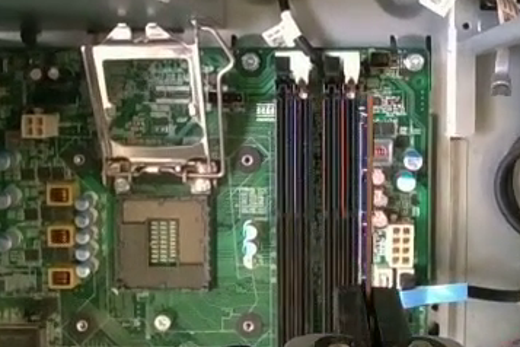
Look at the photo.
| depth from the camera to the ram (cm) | 24.8 |
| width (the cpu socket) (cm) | 4.1 |
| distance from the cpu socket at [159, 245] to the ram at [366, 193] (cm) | 9.5 |
